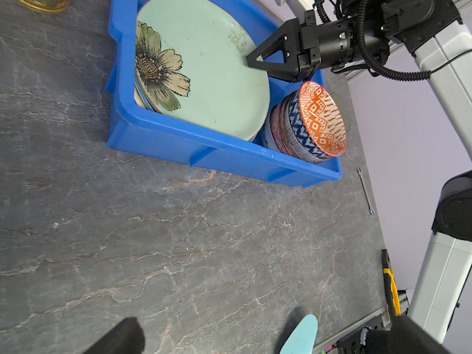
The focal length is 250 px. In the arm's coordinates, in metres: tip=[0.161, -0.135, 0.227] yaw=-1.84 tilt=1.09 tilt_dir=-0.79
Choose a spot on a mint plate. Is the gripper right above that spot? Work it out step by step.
Mint plate: at (209, 69)
Where the gripper would land: (99, 319)
Gap right in the image: about 0.062 m
Gap up in the image: about 0.309 m
Image right, in the arm's axes = (cos(yaw), sin(yaw)) = (cos(-1.84), sin(-1.84)) = (-0.266, -0.964)
Image up, in the arm's axes = (-sin(yaw), cos(yaw)) = (0.964, -0.266)
Move = gap right * image right + gap up * image up = 0.062 * (-0.266, -0.964) + 0.309 * (0.964, -0.266) = (0.281, -0.142) m
Target = tip + move = (0.161, -0.135) + (0.281, -0.142) = (0.442, -0.277) m
Length of the move = sqrt(0.281^2 + (-0.142)^2) = 0.315 m
Lined up (within 0.02 m)? 0.315 >= 0.02, so no
